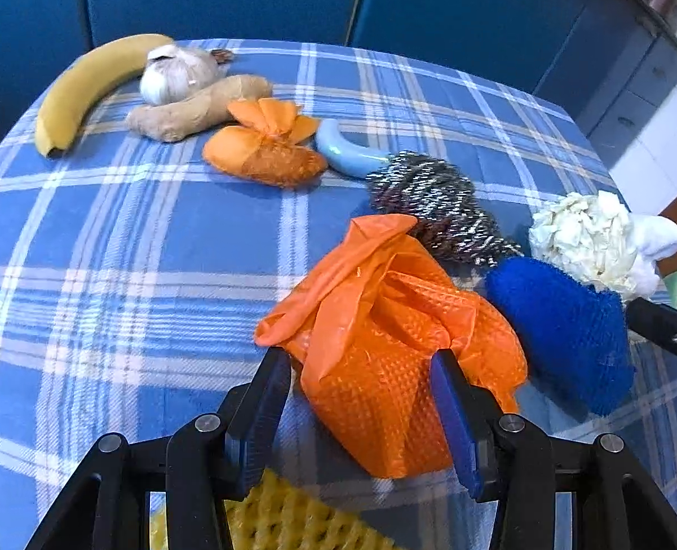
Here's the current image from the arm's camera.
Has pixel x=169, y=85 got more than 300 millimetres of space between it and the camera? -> No
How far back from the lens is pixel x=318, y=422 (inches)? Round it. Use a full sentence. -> In camera coordinates, pixel x=318, y=422 has a depth of 5 inches.
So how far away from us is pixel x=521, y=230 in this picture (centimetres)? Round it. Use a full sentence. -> The depth of pixel x=521, y=230 is 19 centimetres.
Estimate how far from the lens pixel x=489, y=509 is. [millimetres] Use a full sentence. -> The distance from the camera to pixel x=489, y=509 is 107 millimetres.
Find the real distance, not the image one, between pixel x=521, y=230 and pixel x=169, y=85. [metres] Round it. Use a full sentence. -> Measured point to point, pixel x=521, y=230 and pixel x=169, y=85 are 0.23 metres apart.
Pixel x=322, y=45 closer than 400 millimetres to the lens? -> Yes
